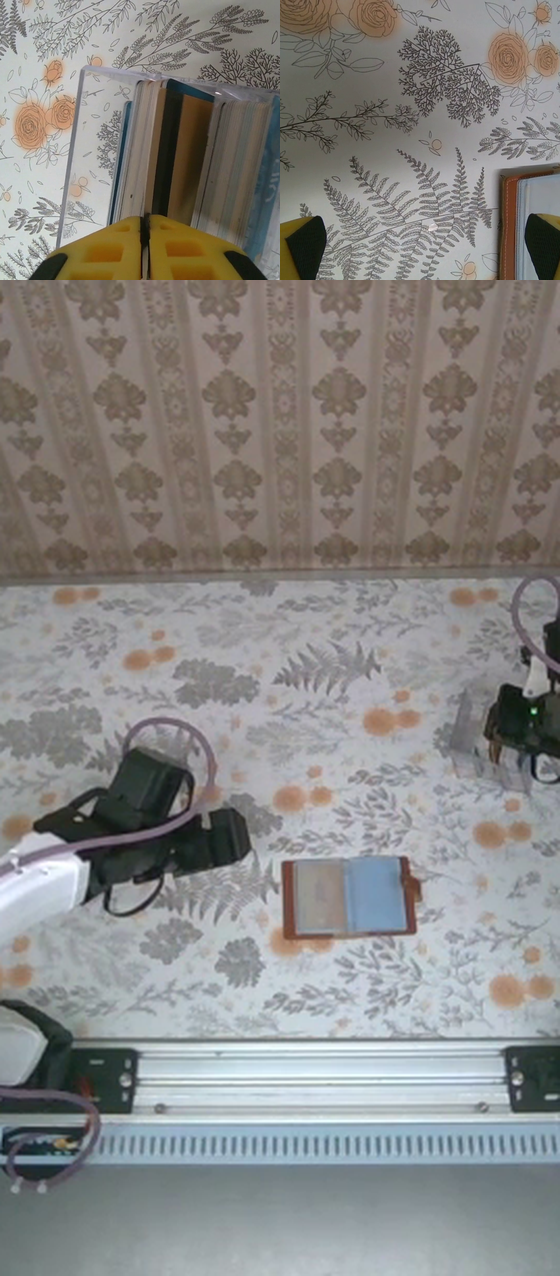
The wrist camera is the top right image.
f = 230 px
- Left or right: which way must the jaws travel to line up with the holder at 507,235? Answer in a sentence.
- To grasp the holder at 507,235, the jaws have to slide right.
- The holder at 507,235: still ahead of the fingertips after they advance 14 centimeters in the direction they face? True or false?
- False.
